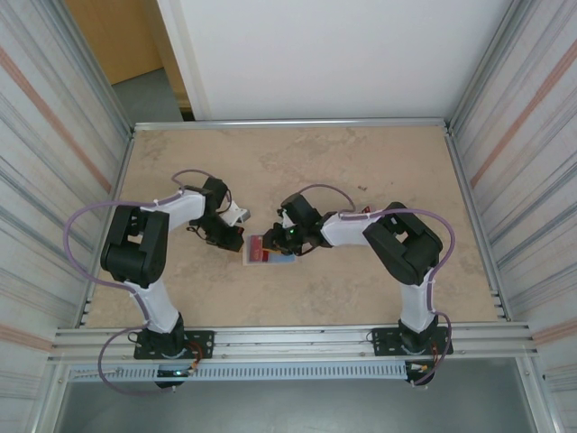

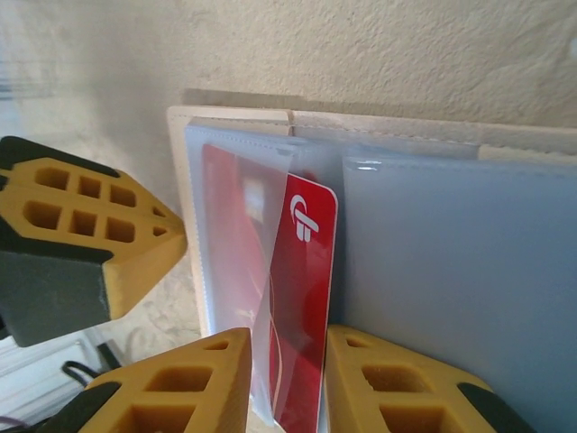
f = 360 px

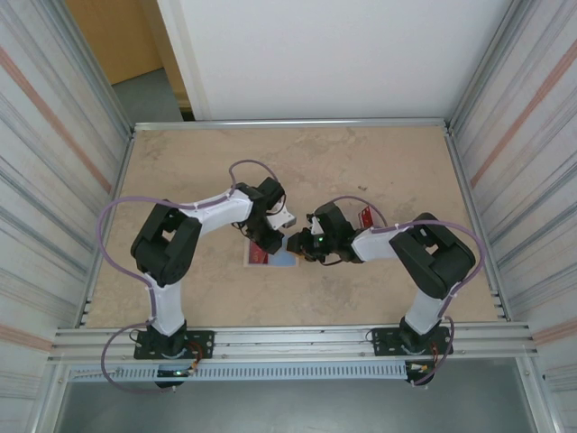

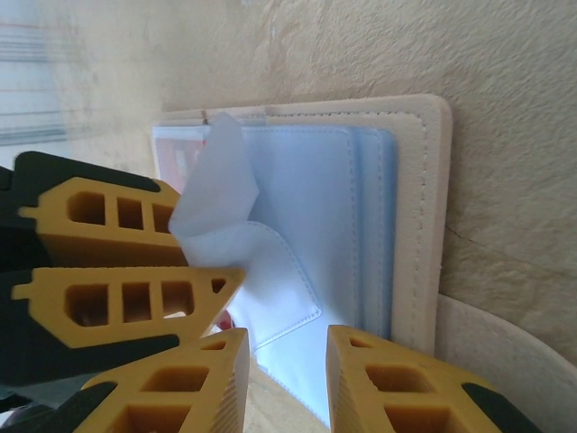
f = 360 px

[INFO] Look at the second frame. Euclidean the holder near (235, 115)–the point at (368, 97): 4.7 centimeters
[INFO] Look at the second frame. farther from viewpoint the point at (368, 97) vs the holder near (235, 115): the holder near (235, 115)
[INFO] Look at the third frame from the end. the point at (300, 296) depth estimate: 8.8 centimeters
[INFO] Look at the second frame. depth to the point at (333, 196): 7.2 centimeters
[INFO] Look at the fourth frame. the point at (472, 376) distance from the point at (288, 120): 7.6 centimeters
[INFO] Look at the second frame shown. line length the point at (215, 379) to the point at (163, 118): 11.0 centimeters
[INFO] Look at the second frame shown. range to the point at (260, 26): 9.0 centimeters
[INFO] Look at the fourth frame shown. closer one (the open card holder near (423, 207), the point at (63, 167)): the open card holder near (423, 207)
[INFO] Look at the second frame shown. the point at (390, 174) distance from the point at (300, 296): 3.9 centimeters
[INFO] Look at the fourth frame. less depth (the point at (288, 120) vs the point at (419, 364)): the point at (419, 364)
